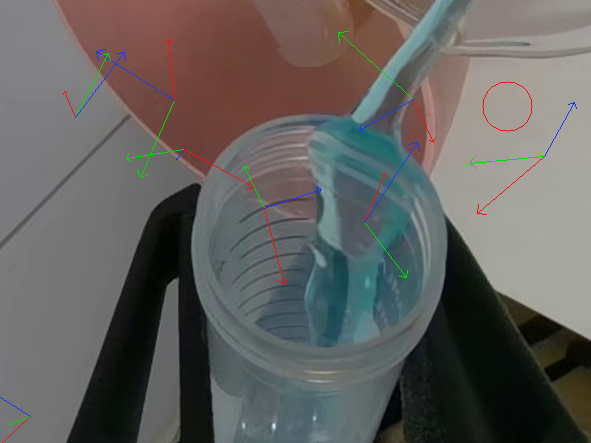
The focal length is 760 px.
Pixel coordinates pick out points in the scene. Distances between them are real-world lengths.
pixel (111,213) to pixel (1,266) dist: 9 cm.
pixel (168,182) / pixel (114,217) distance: 5 cm.
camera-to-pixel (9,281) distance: 41 cm.
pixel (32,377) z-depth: 47 cm.
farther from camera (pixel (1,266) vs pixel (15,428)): Pixel (15,428).
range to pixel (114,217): 48 cm.
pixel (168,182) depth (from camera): 52 cm.
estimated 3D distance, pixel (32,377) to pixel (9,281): 9 cm.
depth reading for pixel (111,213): 47 cm.
